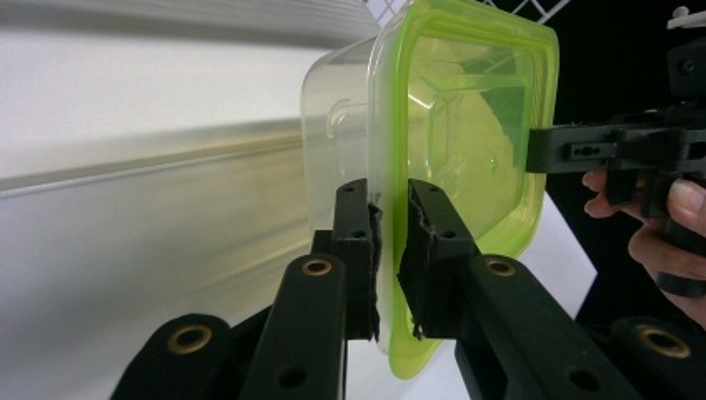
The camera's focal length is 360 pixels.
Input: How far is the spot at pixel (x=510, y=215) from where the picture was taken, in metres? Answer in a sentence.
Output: The distance between the lens and the spot at pixel (x=510, y=215) is 0.207 metres.
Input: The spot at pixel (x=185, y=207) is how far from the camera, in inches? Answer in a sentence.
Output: From the viewpoint of this photo, the spot at pixel (x=185, y=207) is 7.5 inches away.
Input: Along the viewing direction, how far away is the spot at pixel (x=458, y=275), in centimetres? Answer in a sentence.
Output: The estimated depth of the spot at pixel (x=458, y=275) from the camera is 7.7 centimetres.
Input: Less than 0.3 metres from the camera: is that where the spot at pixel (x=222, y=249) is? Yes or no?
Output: Yes.
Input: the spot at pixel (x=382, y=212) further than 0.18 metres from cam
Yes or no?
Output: No.
